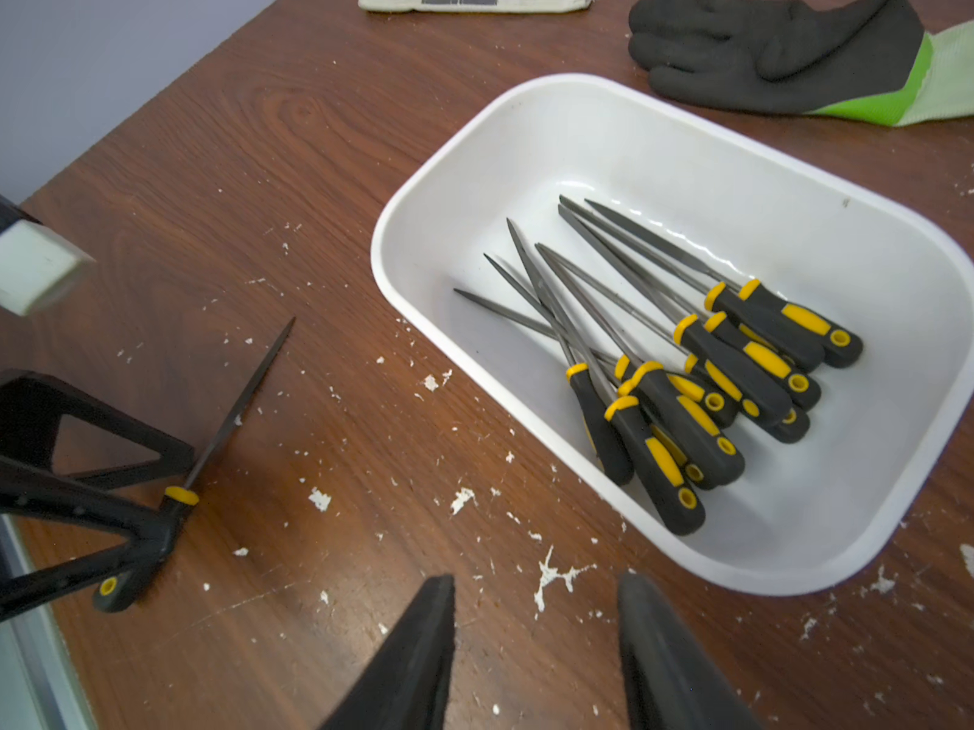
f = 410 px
Q: How far are you from the white storage box at <574, 135>? Measure from the fingertips.
A. 13.0cm B. 24.2cm C. 3.8cm D. 7.0cm
A: B.
